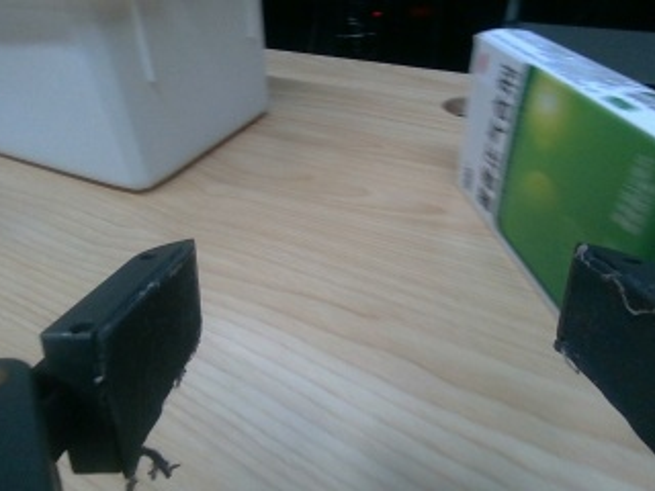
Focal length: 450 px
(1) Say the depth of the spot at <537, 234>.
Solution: 7.9 inches
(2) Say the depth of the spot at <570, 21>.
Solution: 58.8 inches
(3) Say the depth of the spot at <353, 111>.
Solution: 15.2 inches
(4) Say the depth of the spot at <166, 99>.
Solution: 10.9 inches
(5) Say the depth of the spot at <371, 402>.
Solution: 6.6 inches
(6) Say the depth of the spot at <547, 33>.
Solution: 58.6 inches
